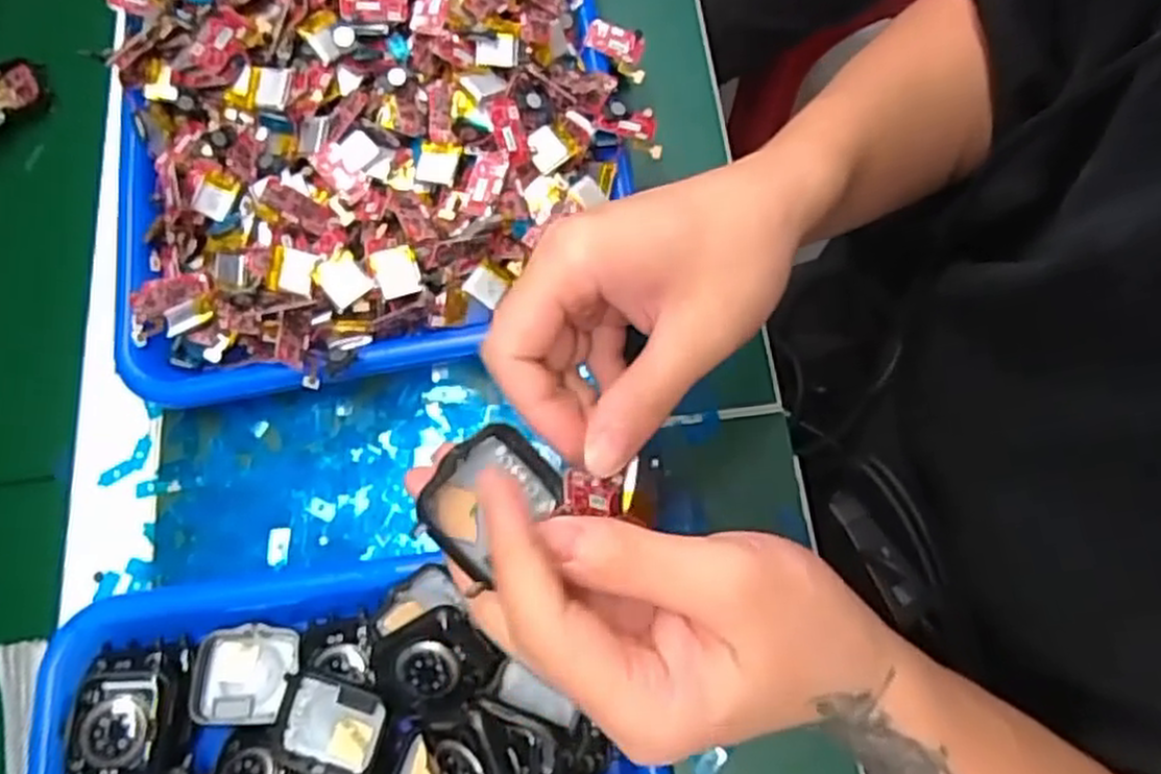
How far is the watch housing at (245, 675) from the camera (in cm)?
33.4
